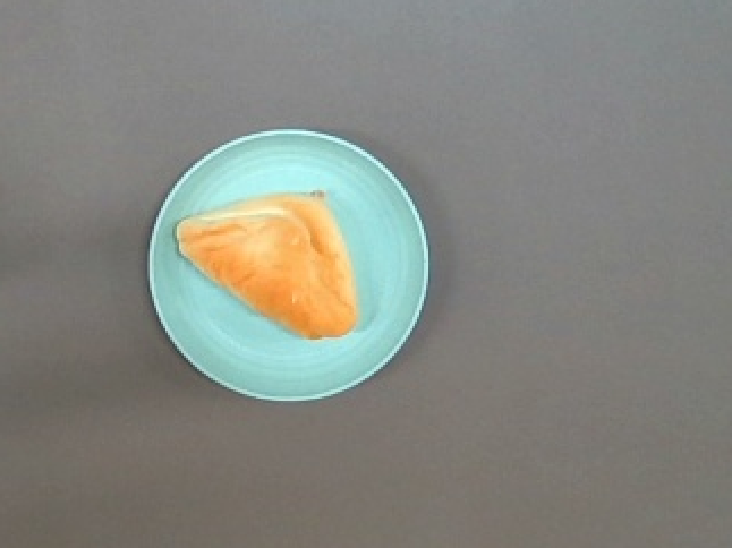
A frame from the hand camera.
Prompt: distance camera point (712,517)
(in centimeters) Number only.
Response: 72

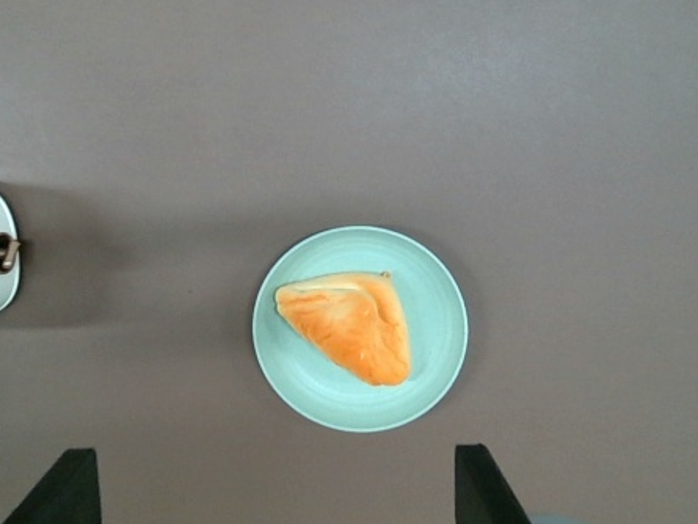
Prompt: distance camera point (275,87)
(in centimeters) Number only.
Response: 55

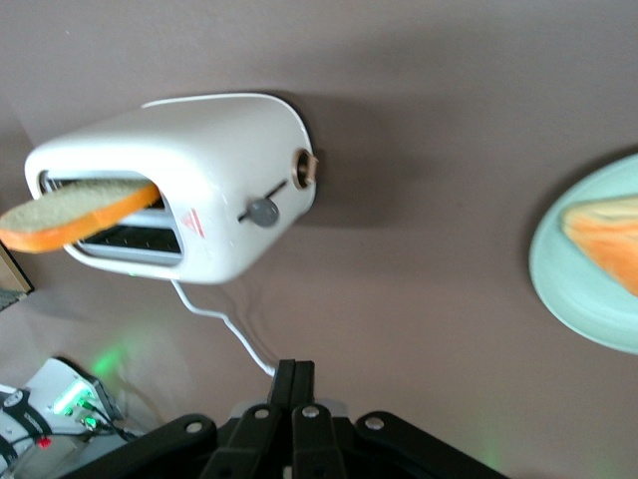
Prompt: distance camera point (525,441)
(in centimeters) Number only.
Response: 49

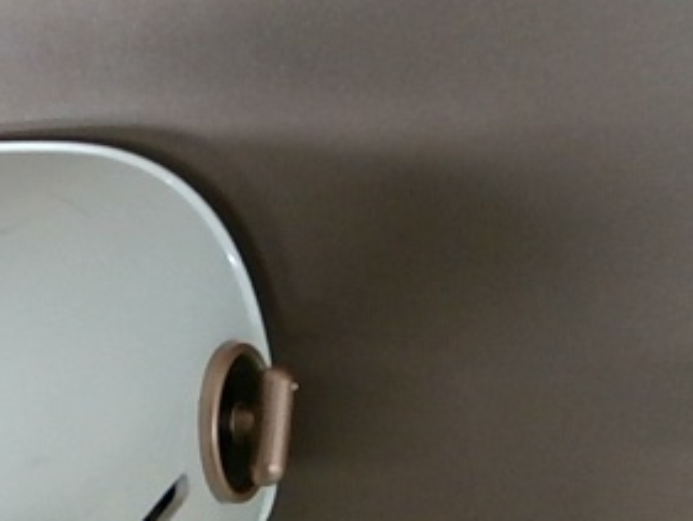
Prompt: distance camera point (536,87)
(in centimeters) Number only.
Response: 23

